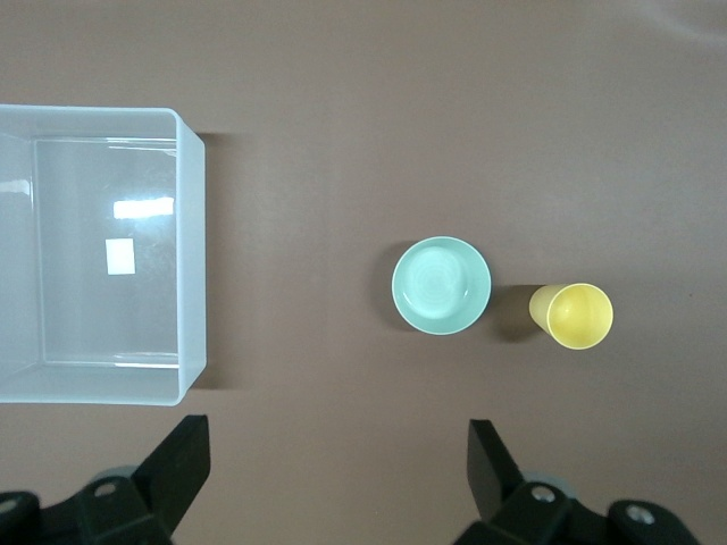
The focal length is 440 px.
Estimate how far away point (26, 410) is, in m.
0.578
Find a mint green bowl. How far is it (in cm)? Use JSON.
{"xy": [442, 284], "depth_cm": 57.8}
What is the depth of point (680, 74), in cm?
56.4
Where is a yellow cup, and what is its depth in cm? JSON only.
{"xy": [577, 316], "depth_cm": 52.3}
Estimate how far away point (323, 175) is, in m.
0.565
